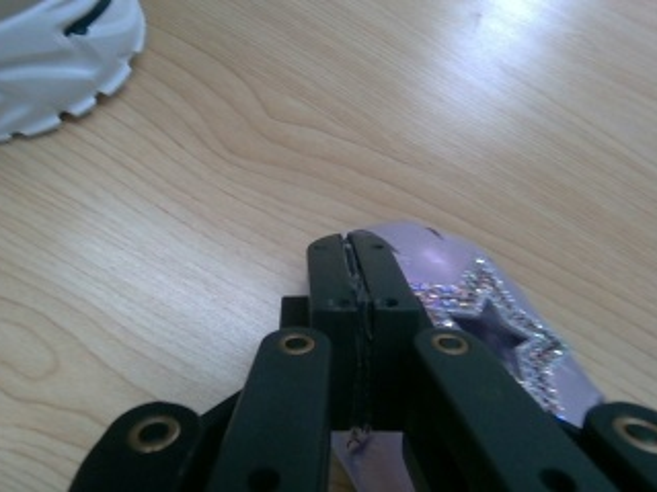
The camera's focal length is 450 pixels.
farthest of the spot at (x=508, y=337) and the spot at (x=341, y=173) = spot at (x=341, y=173)
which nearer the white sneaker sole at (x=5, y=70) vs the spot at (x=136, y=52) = white sneaker sole at (x=5, y=70)
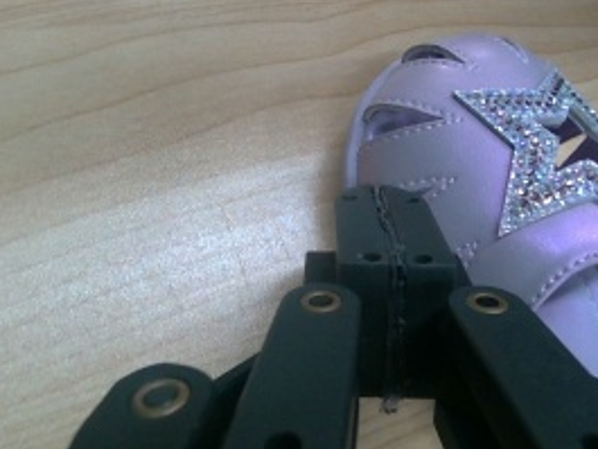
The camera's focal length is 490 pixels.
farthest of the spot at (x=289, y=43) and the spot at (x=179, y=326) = spot at (x=289, y=43)
